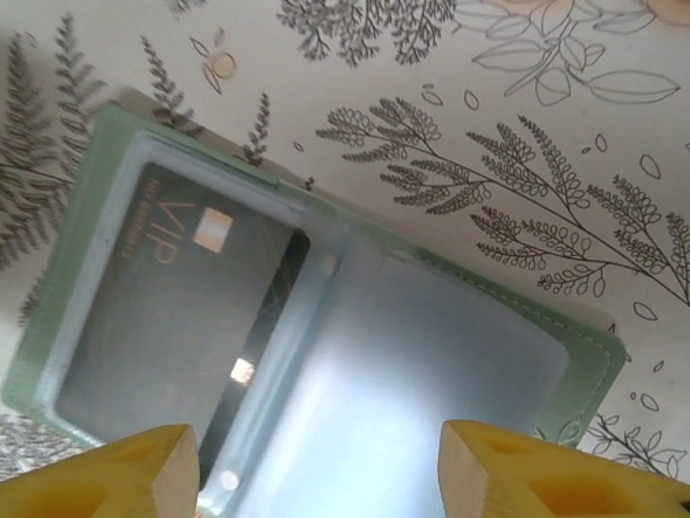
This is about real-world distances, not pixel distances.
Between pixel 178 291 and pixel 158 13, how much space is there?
85 mm

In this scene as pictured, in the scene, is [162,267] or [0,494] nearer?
[0,494]

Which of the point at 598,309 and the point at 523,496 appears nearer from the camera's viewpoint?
the point at 523,496

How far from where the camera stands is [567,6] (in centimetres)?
13.9

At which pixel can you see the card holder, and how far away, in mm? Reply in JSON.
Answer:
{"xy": [446, 367], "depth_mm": 144}

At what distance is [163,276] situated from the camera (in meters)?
0.152

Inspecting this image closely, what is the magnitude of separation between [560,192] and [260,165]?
0.271 feet

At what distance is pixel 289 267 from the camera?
147mm

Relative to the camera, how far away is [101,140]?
0.160m

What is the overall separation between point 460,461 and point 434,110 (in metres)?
0.095

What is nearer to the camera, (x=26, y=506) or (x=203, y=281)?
(x=26, y=506)

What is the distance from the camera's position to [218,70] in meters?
0.155

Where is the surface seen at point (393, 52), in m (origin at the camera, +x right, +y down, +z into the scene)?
(0.013, -0.057, 0.147)

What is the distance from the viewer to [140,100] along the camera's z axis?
0.526 feet

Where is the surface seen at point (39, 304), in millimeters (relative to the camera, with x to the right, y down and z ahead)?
(-97, 15, 164)

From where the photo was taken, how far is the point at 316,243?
0.145 meters

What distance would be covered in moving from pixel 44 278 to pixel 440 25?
0.465 feet

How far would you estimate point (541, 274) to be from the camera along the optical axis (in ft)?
0.475
